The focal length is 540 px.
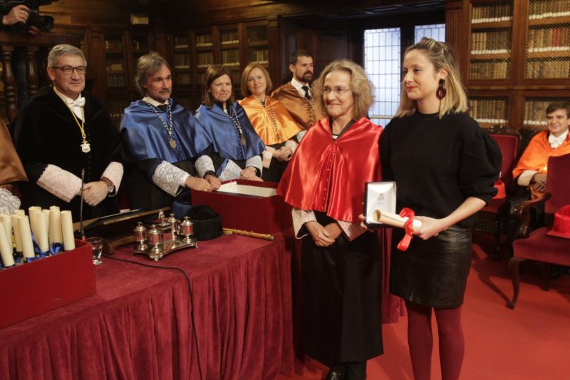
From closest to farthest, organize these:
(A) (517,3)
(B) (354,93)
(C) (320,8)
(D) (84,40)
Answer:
(B) (354,93)
(A) (517,3)
(C) (320,8)
(D) (84,40)

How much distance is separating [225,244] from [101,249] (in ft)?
1.81

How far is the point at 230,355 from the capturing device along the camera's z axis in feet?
7.86

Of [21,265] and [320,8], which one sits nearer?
[21,265]

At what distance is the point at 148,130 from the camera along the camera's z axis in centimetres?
311

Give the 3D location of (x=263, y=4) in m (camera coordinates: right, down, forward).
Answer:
(-0.30, -2.64, 7.63)

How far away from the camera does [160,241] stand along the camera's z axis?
90.8 inches

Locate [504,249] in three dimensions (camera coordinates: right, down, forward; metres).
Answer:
(2.06, 0.56, 5.04)

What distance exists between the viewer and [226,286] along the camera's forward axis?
2289 millimetres

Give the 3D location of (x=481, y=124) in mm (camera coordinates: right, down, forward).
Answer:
(2201, -735, 6000)

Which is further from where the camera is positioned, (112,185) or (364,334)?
(112,185)

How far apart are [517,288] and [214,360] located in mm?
2379

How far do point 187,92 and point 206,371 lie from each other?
7405 millimetres

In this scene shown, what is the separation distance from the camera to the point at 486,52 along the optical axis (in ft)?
19.1

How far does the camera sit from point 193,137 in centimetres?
330

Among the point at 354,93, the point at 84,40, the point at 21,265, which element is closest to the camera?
the point at 21,265

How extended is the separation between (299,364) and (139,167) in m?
1.43

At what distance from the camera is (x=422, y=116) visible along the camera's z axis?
2105 millimetres

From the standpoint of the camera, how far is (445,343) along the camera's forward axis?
7.28 ft

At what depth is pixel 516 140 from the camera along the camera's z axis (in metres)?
5.10

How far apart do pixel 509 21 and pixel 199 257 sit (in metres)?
4.78

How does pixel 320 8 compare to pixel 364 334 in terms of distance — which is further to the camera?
pixel 320 8

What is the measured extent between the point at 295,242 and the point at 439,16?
221 inches
